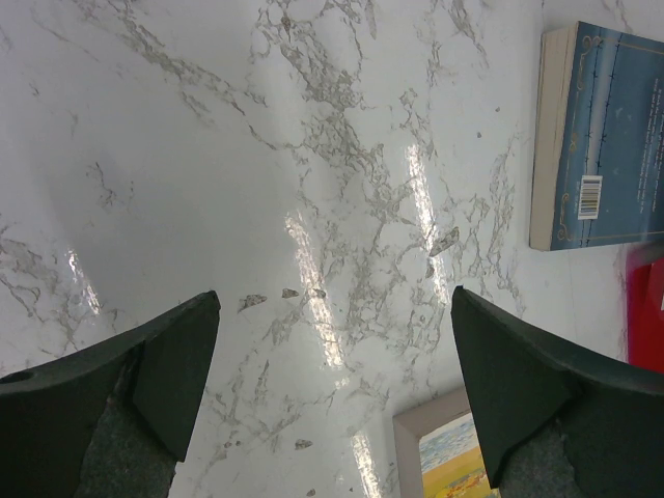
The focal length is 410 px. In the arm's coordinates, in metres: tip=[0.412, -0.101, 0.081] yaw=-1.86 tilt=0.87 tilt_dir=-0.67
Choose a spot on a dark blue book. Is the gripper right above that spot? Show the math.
Dark blue book: pixel (598, 194)
Spot straight below the gripper: (280, 275)
Offset right in the image ≈ 0.231 m
Offset up in the image ≈ 0.045 m
Image right, in the arm's axes = (cos(yaw), sin(yaw)) = (cos(-1.86), sin(-1.86)) = (-0.285, -0.958)
Image up, in the arm's axes = (-sin(yaw), cos(yaw)) = (0.958, -0.285)
Move = offset right · image right + offset up · image up = 0.231 · (-0.285, -0.958) + 0.045 · (0.958, -0.285) = (-0.023, -0.234) m
Target = tip + move = (0.412, -0.101) + (-0.023, -0.234) = (0.389, -0.335) m
Length of the move = √((-0.023)² + (-0.234)²) = 0.235 m
Lined up (within 0.02 m)? 0.235 ≥ 0.02, so no
